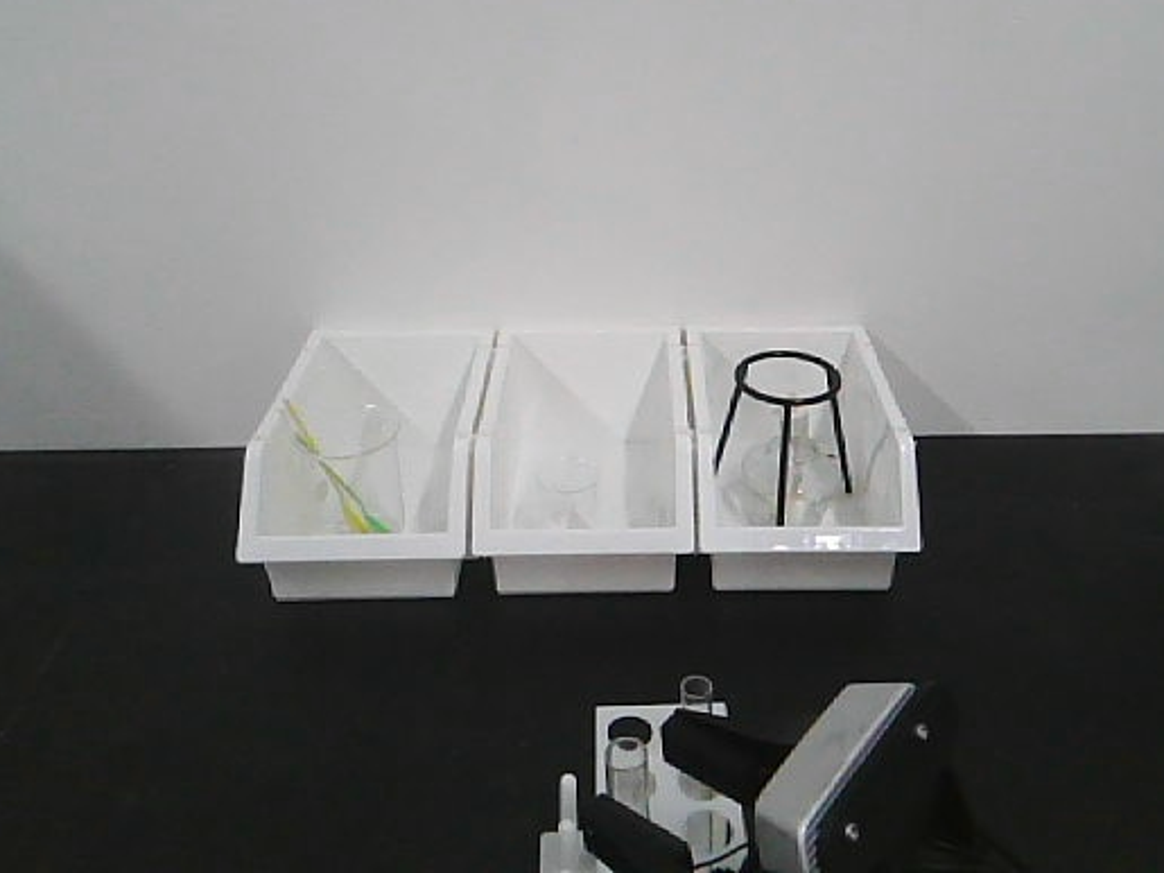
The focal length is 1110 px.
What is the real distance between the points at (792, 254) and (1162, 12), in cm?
34.0
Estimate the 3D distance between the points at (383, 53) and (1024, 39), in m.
0.498
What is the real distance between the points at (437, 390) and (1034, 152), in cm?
53.6
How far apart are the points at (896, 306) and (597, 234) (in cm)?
26.1
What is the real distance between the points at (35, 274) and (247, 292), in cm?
17.2
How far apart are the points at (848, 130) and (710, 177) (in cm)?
11.6
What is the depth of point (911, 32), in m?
0.860
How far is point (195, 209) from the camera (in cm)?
91.1
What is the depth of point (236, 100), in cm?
87.2
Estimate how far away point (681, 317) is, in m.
0.948
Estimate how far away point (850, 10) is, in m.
0.852
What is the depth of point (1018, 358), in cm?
97.9
